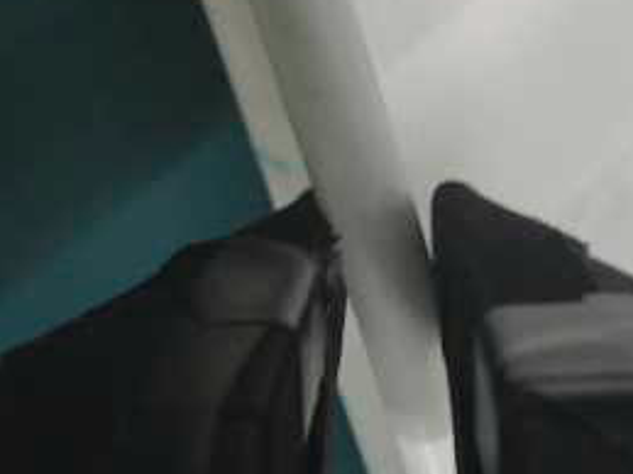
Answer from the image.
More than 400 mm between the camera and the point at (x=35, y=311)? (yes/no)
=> no
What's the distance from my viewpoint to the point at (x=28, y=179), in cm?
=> 18 cm
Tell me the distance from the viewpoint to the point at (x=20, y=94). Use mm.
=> 173 mm
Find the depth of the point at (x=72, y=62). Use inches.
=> 7 in
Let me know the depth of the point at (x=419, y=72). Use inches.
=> 8 in
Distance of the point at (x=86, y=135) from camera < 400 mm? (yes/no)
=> yes
